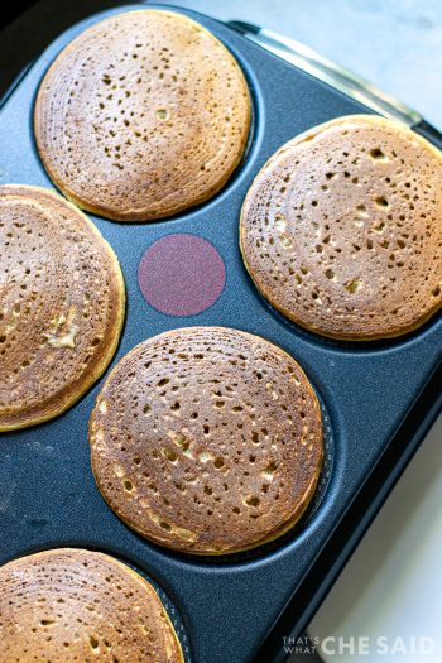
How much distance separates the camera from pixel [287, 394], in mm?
538 millimetres
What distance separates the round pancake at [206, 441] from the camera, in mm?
533 millimetres
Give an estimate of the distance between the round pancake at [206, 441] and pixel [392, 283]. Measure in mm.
107 millimetres
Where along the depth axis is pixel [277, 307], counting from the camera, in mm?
553 millimetres
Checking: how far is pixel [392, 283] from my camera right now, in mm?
548 millimetres
